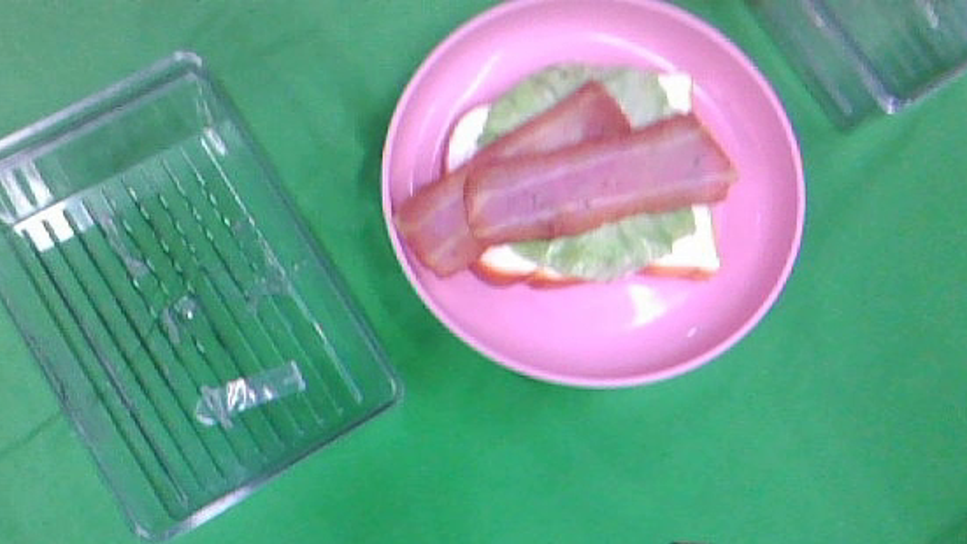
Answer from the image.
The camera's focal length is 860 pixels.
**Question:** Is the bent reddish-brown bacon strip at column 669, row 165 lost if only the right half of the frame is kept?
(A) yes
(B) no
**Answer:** B

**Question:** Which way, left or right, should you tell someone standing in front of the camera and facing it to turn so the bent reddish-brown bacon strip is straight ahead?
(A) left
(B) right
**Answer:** A

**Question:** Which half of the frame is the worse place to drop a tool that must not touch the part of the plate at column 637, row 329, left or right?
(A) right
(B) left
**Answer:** A

